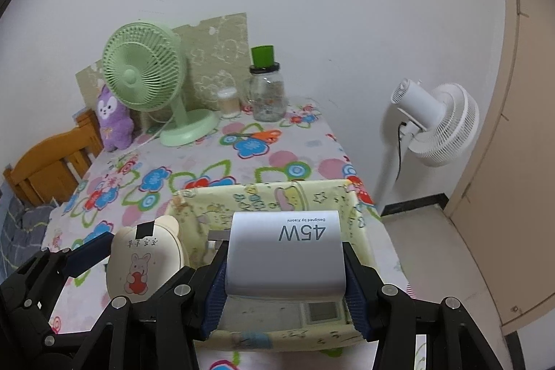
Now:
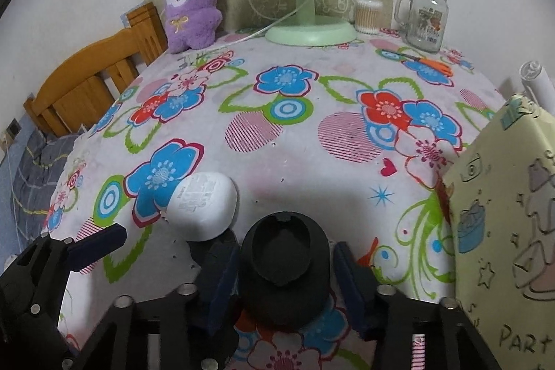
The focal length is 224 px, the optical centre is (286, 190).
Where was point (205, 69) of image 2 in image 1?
[122, 171]
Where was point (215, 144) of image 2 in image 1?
[118, 224]
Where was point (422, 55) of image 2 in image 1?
[260, 128]
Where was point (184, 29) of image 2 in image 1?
[111, 137]
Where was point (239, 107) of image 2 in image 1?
[130, 201]
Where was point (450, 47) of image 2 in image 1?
[305, 104]
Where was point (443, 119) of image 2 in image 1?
hidden
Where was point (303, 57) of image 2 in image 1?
[170, 158]
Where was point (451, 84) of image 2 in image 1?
[266, 151]
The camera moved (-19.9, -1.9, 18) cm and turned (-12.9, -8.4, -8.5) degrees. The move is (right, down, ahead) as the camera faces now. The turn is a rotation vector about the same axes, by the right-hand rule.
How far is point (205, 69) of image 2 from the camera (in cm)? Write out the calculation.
In image 1: (122, 171)
Lens distortion: too large to triangulate
Estimated depth ≈ 29.5 cm
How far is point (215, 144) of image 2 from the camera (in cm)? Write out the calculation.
In image 1: (118, 224)
Lens distortion: too large to triangulate
Estimated depth ≈ 19.2 cm
